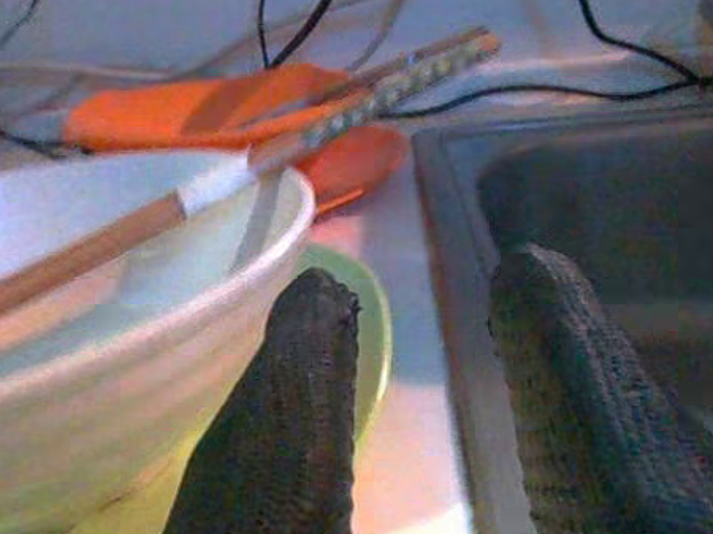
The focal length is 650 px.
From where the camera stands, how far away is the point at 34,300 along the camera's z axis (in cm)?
18.2

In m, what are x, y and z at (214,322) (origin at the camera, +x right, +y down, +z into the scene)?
(-0.026, 0.010, 0.120)

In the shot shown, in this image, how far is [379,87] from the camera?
0.197 metres

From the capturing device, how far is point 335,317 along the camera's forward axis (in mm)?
87

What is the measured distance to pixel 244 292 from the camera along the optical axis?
0.402 feet

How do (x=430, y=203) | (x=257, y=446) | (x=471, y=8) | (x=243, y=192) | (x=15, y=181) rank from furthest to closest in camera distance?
1. (x=471, y=8)
2. (x=430, y=203)
3. (x=15, y=181)
4. (x=243, y=192)
5. (x=257, y=446)

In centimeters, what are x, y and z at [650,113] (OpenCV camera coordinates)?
(22.4, -11.7, 47.6)

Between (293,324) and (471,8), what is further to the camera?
(471,8)

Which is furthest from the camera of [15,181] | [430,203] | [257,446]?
[430,203]

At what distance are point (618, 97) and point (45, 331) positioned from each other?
47.2cm

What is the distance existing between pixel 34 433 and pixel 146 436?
0.081 feet

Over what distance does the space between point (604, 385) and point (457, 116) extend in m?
0.473

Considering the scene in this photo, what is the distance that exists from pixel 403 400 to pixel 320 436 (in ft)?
0.481

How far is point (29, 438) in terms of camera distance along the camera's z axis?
11.1 centimetres

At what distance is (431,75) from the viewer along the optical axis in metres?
0.197

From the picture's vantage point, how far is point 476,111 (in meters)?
0.523

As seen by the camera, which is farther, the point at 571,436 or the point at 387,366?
the point at 387,366

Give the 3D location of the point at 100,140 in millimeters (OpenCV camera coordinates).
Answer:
(-128, -63, 322)

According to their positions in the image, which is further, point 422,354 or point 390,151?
point 390,151

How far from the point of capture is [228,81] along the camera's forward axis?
45.4cm

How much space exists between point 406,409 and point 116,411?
107mm

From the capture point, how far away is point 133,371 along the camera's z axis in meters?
0.114

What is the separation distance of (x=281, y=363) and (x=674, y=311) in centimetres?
49.9
